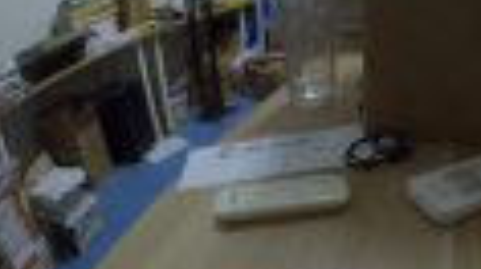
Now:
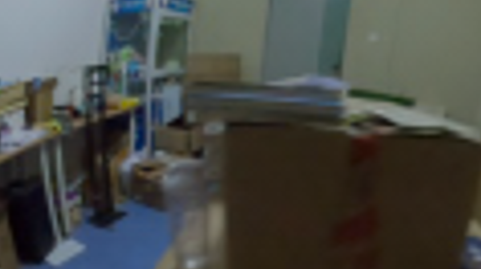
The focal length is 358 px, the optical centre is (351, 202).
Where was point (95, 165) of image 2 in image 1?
[202, 63]
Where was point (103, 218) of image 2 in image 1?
[212, 113]
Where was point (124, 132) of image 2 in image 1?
[233, 31]
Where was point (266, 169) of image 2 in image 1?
out of view
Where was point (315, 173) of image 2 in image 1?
out of view
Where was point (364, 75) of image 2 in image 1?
out of view
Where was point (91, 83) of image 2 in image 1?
out of view
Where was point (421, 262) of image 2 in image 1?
out of view
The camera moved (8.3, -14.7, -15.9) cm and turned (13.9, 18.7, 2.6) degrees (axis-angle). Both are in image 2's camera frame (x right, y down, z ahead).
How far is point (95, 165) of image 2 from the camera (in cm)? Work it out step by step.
Match in image 1: (202, 63)
Lens distortion: too large to triangulate
Depth ≈ 207.9 cm
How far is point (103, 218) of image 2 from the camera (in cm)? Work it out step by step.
Match in image 1: (212, 113)
Lens distortion: too large to triangulate
Depth ≈ 213.3 cm
